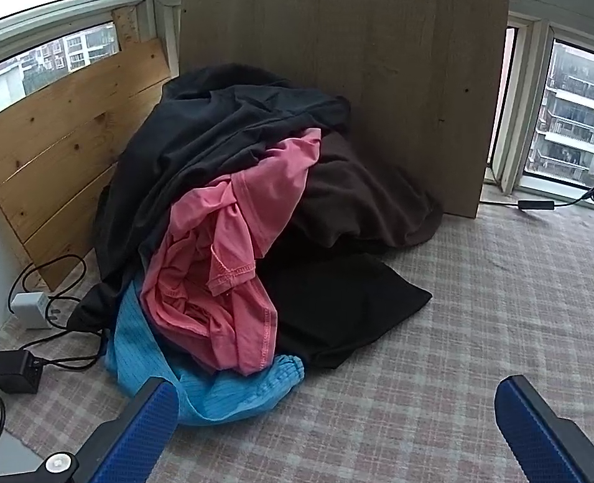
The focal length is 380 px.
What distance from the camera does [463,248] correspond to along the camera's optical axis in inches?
19.39

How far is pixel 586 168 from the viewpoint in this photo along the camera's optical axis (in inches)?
22.27

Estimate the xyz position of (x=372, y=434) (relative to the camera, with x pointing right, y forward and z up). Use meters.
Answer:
(0.064, 0.299, -0.169)

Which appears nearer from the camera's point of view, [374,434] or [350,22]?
[374,434]

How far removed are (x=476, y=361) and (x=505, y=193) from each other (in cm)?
37.9

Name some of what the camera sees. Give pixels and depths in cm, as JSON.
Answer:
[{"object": "pink shirt", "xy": [225, 256], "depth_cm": 33.2}]

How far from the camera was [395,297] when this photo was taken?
408 mm

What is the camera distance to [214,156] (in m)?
0.359

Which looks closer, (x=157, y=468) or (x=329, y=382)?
(x=157, y=468)

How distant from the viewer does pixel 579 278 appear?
0.432 meters

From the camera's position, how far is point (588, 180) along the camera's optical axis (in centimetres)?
57.5

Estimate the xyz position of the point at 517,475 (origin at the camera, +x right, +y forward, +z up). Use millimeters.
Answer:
(188, 245, -203)

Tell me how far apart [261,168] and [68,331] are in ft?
1.057

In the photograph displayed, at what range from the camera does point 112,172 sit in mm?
584

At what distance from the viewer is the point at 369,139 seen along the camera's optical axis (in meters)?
0.551

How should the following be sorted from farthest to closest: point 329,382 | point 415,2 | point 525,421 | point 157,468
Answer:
1. point 415,2
2. point 329,382
3. point 157,468
4. point 525,421

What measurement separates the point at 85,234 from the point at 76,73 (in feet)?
0.845

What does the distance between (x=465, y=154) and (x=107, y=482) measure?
0.562 meters
